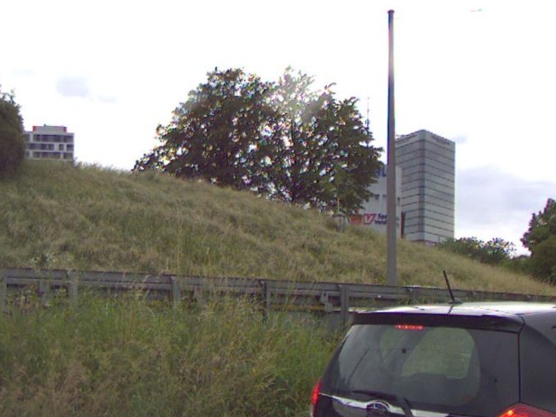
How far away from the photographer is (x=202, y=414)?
6.50m

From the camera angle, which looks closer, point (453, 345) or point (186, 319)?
point (453, 345)

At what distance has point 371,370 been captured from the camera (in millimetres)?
4307

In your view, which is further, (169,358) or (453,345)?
(169,358)

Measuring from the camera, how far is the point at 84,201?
1234 inches

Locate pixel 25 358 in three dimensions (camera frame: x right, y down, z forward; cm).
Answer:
(-211, 120, 644)

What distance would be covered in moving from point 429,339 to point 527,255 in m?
55.9

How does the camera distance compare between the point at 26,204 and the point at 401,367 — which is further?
the point at 26,204

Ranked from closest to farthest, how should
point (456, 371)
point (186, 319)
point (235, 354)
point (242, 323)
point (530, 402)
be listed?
point (530, 402)
point (456, 371)
point (235, 354)
point (186, 319)
point (242, 323)

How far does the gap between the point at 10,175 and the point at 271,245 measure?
1149cm

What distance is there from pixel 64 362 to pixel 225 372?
1.68 metres

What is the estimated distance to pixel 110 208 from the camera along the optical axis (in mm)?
31095

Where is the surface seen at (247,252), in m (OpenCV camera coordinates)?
(-1.17, 1.57, 30.34)

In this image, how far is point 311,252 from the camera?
36.6m

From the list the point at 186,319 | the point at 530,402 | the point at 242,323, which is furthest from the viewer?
the point at 242,323

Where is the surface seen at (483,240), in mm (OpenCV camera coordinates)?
(17918, 2974, 77349)

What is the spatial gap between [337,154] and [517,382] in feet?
161

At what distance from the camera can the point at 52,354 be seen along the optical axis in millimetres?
6450

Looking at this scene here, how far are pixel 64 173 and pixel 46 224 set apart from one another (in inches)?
353

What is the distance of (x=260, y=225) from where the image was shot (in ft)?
124

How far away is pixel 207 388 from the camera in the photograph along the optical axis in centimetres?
676

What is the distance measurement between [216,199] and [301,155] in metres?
14.9

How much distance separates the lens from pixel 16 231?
1041 inches
